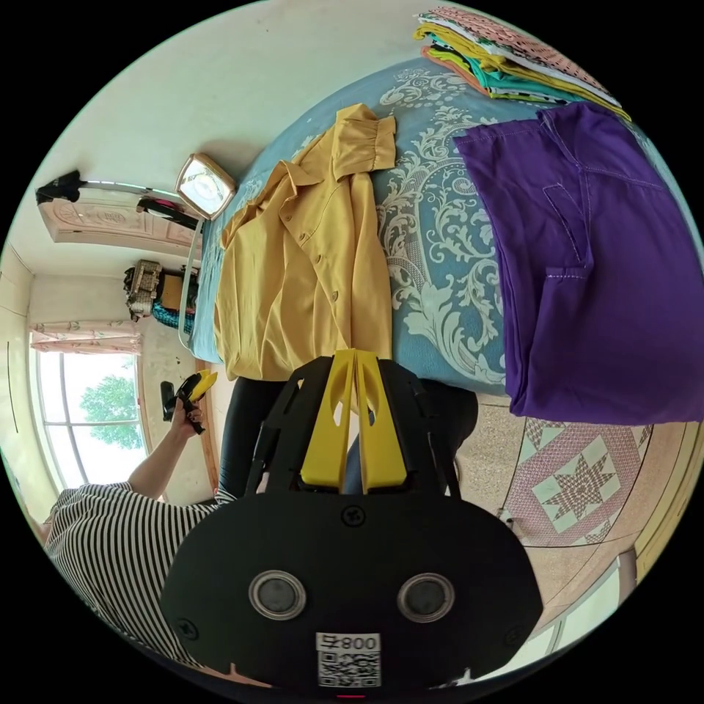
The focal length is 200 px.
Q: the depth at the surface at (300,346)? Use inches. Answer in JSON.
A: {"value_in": 14.7}
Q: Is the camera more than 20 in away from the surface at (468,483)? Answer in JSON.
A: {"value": true}
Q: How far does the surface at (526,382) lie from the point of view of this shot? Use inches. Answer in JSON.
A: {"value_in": 6.3}
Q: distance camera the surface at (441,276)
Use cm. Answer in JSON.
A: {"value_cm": 23.9}
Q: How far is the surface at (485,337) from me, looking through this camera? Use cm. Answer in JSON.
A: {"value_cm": 20.7}
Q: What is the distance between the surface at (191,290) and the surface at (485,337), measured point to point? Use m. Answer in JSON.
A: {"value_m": 2.985}
